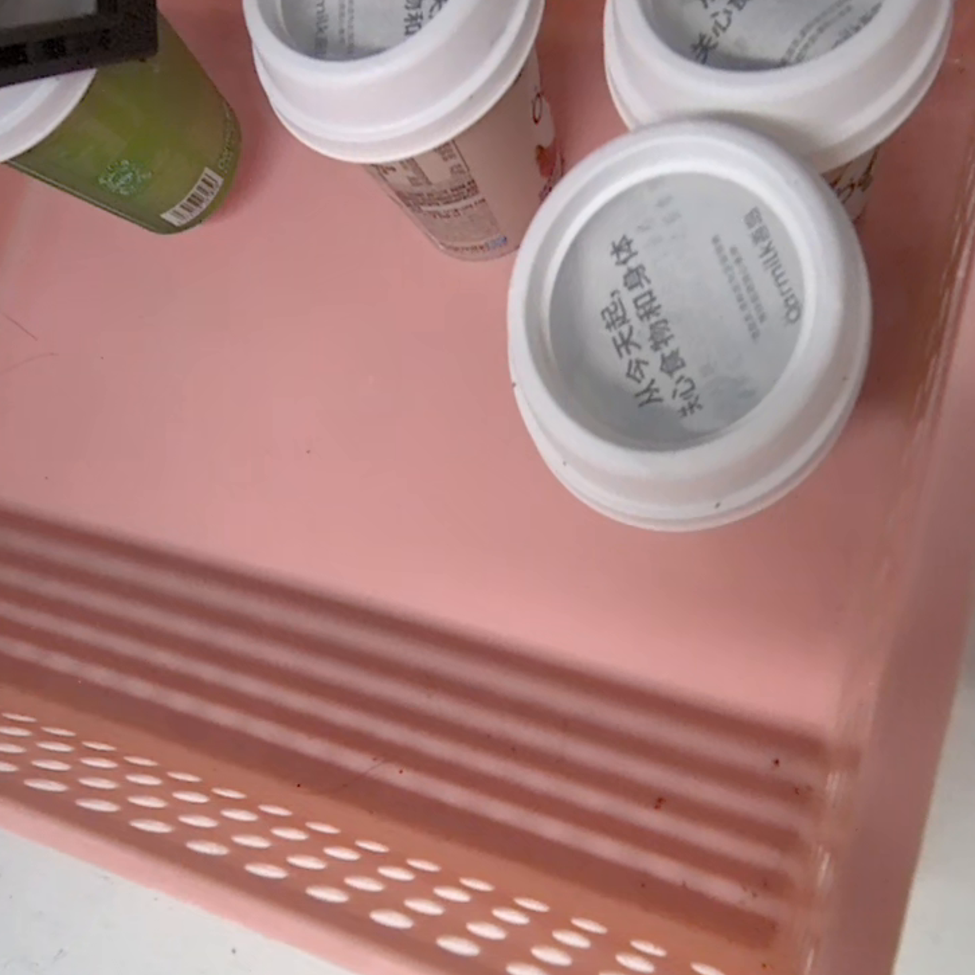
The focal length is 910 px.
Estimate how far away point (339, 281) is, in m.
0.285
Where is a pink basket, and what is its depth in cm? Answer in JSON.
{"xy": [121, 535], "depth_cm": 28.8}
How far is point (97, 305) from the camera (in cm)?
30.5
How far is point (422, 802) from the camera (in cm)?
25.1
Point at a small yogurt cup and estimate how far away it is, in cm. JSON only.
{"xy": [685, 277], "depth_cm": 17.4}
